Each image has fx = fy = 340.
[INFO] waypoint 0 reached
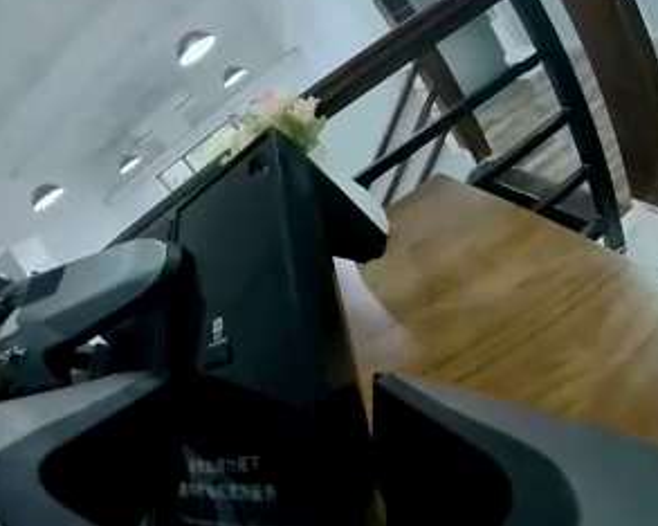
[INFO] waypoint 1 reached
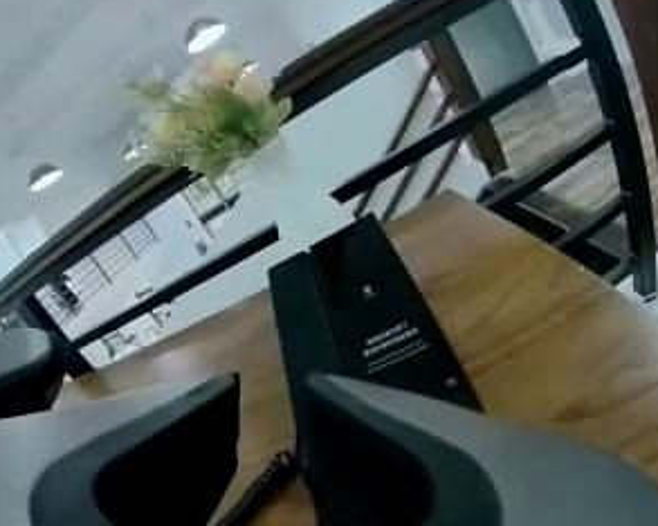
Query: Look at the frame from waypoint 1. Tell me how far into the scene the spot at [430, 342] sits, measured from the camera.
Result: 0.27 metres
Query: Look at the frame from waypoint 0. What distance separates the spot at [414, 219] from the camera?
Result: 0.68 metres
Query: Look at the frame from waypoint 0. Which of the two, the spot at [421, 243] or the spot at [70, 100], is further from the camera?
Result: the spot at [70, 100]
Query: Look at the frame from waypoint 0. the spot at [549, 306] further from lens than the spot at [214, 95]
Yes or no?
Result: no
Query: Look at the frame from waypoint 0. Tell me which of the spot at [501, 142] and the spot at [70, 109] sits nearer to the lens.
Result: the spot at [501, 142]
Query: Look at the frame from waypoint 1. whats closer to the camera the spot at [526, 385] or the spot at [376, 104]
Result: the spot at [526, 385]
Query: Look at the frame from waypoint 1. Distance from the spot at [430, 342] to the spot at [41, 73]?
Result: 5.96 metres
